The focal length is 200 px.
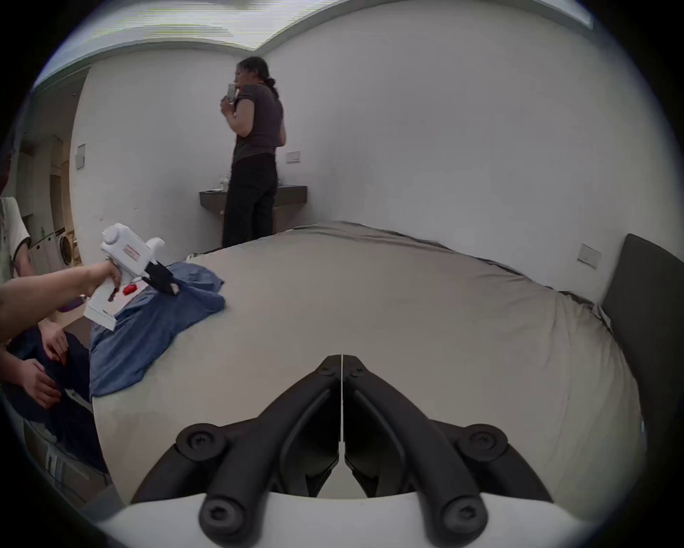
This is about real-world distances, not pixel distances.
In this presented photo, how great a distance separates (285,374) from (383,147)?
1.28 metres

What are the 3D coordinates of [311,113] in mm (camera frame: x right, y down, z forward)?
(-238, -1263, 1265)

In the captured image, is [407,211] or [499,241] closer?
[499,241]

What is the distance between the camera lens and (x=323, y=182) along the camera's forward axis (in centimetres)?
144.6

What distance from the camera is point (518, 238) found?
814 mm

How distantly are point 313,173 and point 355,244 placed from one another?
84.5 centimetres

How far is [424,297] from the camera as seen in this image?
609 mm

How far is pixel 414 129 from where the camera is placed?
93.9 centimetres

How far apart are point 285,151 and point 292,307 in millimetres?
1603

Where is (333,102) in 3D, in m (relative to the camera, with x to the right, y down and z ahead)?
(-0.064, -1.254, 1.133)

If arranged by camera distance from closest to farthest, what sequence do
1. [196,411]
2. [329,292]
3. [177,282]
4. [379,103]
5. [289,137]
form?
[196,411] < [177,282] < [329,292] < [379,103] < [289,137]

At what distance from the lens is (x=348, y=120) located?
113.8cm

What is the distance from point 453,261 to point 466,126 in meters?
0.76

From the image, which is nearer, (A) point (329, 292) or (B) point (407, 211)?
(A) point (329, 292)

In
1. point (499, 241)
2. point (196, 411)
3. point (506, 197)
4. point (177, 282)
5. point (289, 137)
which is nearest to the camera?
point (196, 411)

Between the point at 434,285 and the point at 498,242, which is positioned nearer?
the point at 434,285

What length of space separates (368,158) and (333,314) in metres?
1.11

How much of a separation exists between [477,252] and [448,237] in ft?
0.63

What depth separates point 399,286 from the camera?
0.66 metres

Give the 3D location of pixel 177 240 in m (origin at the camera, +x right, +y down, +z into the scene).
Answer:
(-1.686, -0.346, 1.617)

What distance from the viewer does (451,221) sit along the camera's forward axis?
103.1 centimetres

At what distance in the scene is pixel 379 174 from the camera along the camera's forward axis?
1.18 meters

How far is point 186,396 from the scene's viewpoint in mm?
251
